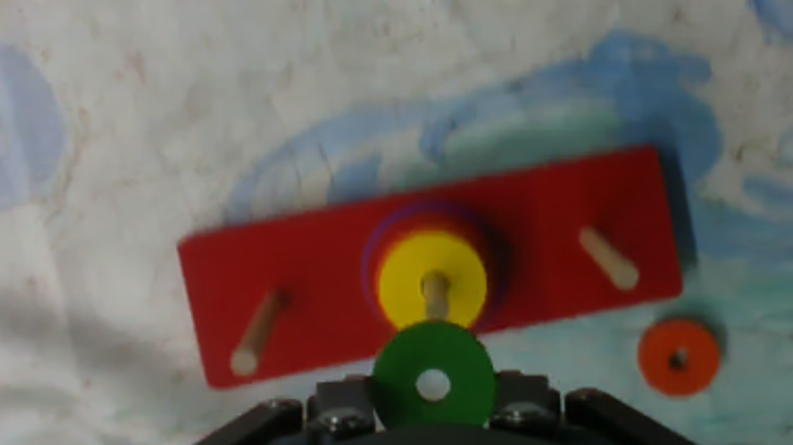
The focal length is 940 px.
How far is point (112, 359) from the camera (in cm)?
35.6
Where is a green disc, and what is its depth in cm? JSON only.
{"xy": [435, 345], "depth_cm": 16.8}
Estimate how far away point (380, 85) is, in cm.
35.3
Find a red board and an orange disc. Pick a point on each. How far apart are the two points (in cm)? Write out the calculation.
Red board: at (296, 252), depth ≈ 34.8 cm
Orange disc: at (678, 347), depth ≈ 36.0 cm
Offset in the image plane ≈ 14.8 cm
Depth offset = 36.0 − 34.8 = 1.2 cm
Straight-line distance = √(offset in the image plane² + depth offset²) = √(14.8² + 1.2²) = 14.8 cm
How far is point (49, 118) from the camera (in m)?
0.350
